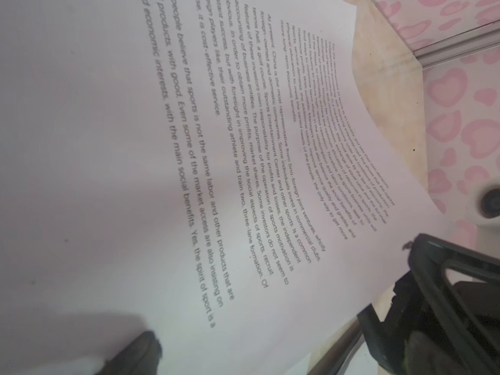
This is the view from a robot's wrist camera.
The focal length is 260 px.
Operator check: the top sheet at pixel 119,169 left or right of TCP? Left.
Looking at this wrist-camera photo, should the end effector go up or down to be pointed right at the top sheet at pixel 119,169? Up.
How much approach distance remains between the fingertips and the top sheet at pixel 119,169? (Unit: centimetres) About 2.2 centimetres.
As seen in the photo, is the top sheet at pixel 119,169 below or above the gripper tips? Above.
